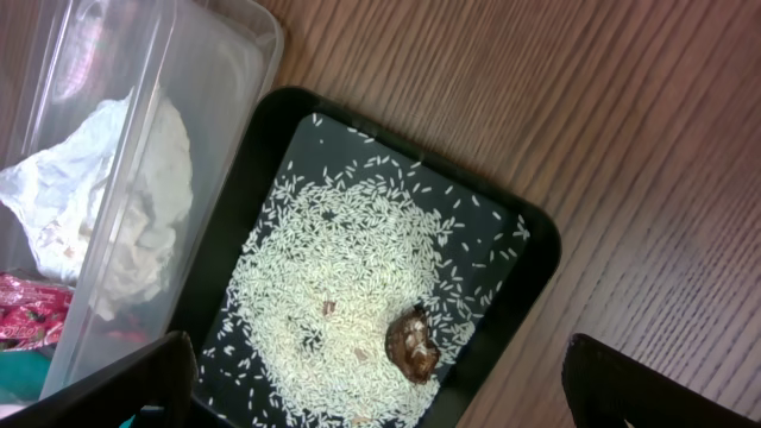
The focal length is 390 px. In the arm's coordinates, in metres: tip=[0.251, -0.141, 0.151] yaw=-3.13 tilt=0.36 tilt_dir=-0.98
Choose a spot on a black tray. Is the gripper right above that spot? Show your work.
Black tray: at (291, 106)
Where the gripper would land: (427, 236)
Gap right in the picture ≈ -0.085 m
Gap up in the picture ≈ 0.081 m
Picture right, in the arm's axes = (cos(yaw), sin(yaw)) = (cos(-3.13), sin(-3.13)) = (-1.000, -0.012)
Picture up, in the arm's axes = (-sin(yaw), cos(yaw)) = (0.012, -1.000)
Move = gap right * picture right + gap up * picture up = -0.085 * (-1.000, -0.012) + 0.081 * (0.012, -1.000) = (0.086, -0.080) m
Target = tip + move = (0.251, -0.141) + (0.086, -0.080) = (0.337, -0.221) m
Distance to move = sqrt(0.086^2 + (-0.080)^2) = 0.117 m
Lined up (within 0.02 m)? 0.117 >= 0.02, so no
